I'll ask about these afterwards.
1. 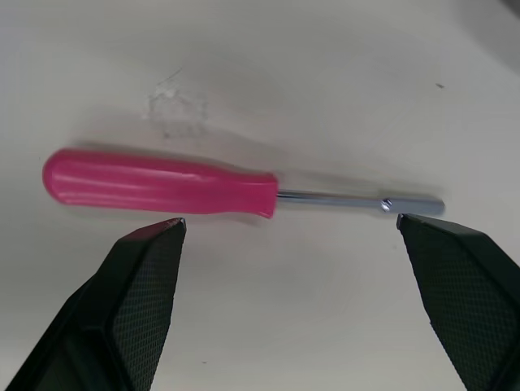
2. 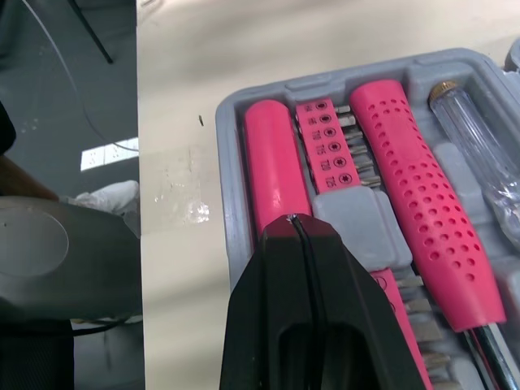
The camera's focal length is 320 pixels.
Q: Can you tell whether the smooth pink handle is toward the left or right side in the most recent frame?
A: right
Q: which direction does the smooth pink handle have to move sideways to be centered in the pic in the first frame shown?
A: right
